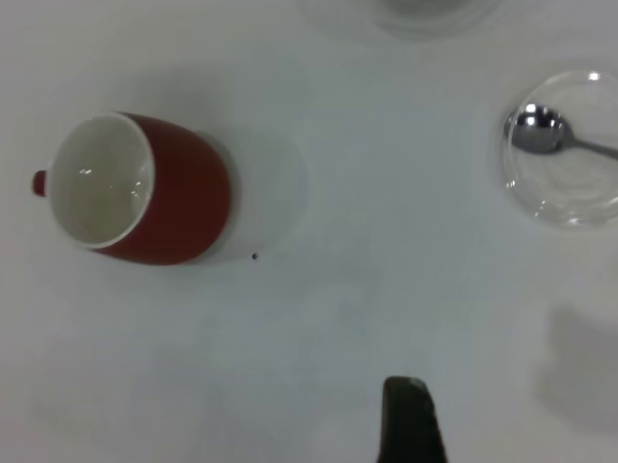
estimated depth of the point at 194,265 (cm):
45.5
the table seen at 309,337 distance from viewpoint (cm):
41.6
camera-nearest of the point at 25,9 and the point at 453,77:
point at 453,77
